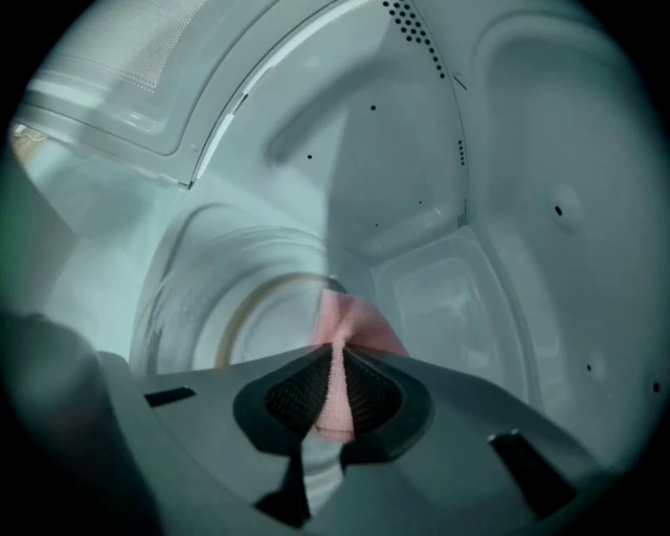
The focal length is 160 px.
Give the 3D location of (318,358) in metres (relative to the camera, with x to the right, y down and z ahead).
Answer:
(-0.012, 0.055, 0.087)

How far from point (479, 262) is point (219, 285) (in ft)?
0.928

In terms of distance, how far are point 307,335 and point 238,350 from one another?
0.056 metres

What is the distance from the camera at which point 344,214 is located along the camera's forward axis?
179 millimetres

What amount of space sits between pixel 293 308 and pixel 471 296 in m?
0.224

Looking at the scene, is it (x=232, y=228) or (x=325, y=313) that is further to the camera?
(x=325, y=313)

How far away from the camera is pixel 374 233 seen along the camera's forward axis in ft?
0.706

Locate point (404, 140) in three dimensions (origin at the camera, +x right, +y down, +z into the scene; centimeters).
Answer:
(5.4, -10.3, 10.3)

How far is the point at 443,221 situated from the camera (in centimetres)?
18.6

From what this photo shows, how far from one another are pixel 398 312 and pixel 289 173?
0.230 m

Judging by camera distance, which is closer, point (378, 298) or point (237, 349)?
point (237, 349)

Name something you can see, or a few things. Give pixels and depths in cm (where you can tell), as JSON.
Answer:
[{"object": "glass turntable plate", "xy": [203, 309]}, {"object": "pink cloth", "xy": [359, 325], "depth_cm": 11.6}]

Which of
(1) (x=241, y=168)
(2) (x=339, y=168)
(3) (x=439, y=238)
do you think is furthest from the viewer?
(3) (x=439, y=238)

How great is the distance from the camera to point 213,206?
0.308ft

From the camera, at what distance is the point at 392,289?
0.802 feet

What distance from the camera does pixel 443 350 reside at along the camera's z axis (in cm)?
18.0

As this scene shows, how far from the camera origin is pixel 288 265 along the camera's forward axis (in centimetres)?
13.3

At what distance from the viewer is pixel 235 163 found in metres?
0.097
